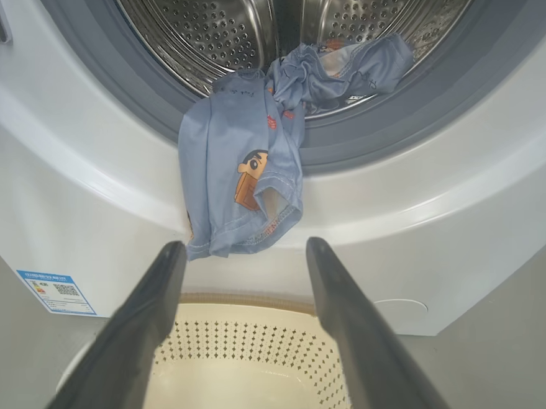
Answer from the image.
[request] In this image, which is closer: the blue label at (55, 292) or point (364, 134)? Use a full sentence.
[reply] Comparing the blue label at (55, 292) with point (364, 134), the nearer to the camera is point (364, 134).
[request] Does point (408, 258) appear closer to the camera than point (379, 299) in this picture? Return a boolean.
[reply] true
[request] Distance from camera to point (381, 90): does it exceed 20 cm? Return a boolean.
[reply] true
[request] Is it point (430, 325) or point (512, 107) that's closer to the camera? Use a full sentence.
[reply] Out of point (430, 325) and point (512, 107), closest to the camera is point (512, 107).
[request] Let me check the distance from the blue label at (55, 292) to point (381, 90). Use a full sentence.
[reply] In the real scene, the blue label at (55, 292) and point (381, 90) are separated by 43.8 cm, point to point.
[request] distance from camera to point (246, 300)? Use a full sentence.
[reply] The z-distance from the camera to point (246, 300) is 36.1 cm.
